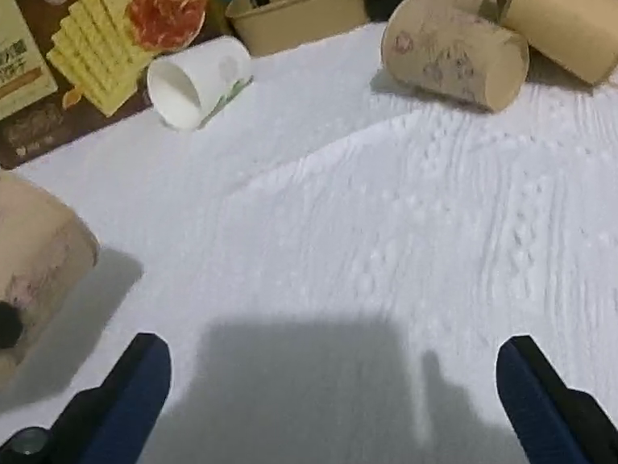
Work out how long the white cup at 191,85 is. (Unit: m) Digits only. 0.099
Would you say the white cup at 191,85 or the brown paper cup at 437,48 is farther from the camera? white cup
